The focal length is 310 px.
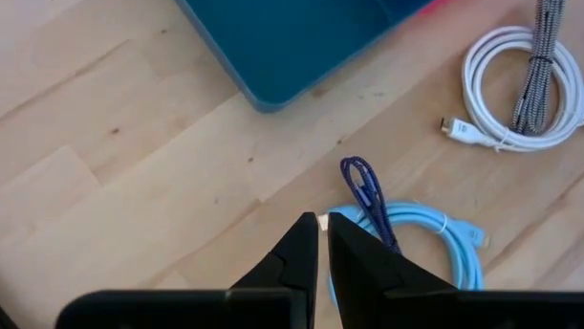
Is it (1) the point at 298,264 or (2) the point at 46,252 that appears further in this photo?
(2) the point at 46,252

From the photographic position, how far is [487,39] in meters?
0.32

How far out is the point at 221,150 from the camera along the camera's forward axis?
0.906ft

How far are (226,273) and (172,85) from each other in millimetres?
171

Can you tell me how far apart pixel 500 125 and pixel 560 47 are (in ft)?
0.41

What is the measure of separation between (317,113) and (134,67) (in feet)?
0.55

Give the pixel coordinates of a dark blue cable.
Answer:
(367,188)

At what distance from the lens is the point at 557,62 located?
0.33m

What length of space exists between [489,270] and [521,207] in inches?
2.93

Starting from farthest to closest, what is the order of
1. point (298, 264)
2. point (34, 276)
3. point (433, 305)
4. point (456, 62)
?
point (456, 62) → point (34, 276) → point (298, 264) → point (433, 305)

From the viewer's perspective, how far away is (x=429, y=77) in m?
0.31

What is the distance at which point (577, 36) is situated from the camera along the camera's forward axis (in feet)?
1.14

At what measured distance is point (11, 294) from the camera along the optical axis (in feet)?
0.79

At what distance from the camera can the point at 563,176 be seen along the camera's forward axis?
0.33 m

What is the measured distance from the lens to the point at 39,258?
24.6 centimetres

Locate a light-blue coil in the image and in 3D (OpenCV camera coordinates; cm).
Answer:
[443,244], at (14.8, 7.8, 30.1)

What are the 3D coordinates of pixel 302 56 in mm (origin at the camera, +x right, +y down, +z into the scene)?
(10, -101, 292)

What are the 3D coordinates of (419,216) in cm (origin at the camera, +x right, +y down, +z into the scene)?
(11.6, 4.8, 28.1)

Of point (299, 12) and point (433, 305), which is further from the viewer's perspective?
point (299, 12)
